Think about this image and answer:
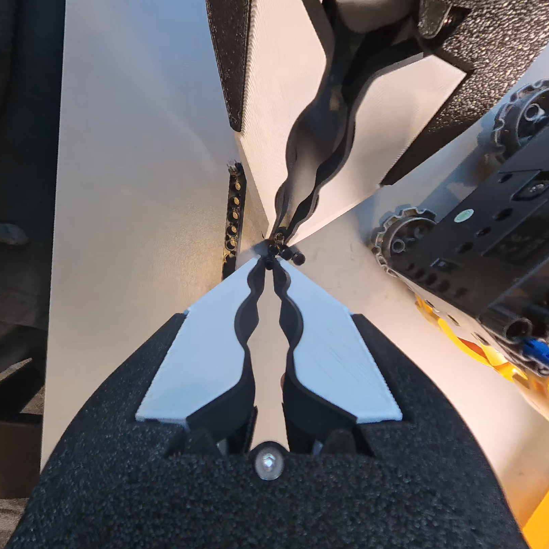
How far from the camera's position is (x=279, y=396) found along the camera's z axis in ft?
0.613

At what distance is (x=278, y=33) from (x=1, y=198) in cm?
16.0

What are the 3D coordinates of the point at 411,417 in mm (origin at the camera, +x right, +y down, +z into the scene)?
(32, 34, 62)

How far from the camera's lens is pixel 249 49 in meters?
0.087

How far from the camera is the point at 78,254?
0.540 ft

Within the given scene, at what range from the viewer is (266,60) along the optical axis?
0.289 ft

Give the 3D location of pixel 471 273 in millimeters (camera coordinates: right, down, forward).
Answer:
(66, 0, 92)

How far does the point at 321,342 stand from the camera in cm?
8.3

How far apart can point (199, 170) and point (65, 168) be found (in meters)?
0.075

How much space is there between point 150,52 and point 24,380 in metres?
0.426

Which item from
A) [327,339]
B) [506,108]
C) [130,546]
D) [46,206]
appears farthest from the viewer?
[46,206]

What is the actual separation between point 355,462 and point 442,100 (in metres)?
0.105

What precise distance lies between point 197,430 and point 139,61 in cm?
17.8

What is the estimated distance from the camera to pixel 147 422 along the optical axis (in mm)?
61

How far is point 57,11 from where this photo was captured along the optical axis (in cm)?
14.7

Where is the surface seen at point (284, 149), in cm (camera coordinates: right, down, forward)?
(0.4, -4.9, 11.0)

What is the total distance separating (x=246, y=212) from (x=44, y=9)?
0.459ft

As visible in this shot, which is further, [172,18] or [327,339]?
[172,18]

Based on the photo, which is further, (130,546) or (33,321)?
(33,321)

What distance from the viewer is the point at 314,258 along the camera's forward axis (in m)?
0.170

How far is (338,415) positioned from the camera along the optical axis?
63 millimetres

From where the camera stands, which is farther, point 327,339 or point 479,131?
point 479,131

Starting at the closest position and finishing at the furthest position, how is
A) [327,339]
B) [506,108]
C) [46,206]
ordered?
[327,339], [506,108], [46,206]
